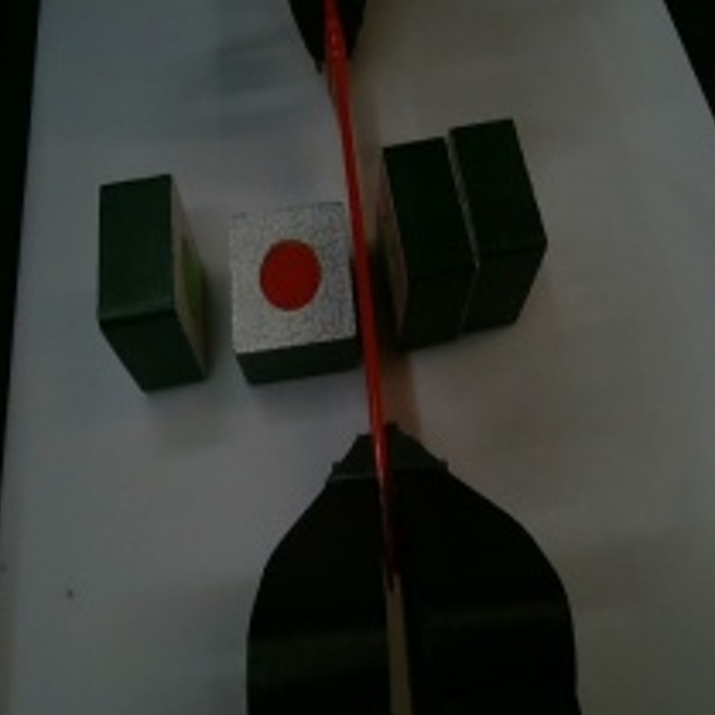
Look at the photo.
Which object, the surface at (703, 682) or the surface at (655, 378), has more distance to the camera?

the surface at (655, 378)

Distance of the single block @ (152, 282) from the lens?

14.0 centimeters

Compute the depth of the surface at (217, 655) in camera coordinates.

14.2 centimeters

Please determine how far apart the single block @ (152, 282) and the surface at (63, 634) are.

7.7 centimeters

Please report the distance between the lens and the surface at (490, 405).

16.2 centimeters

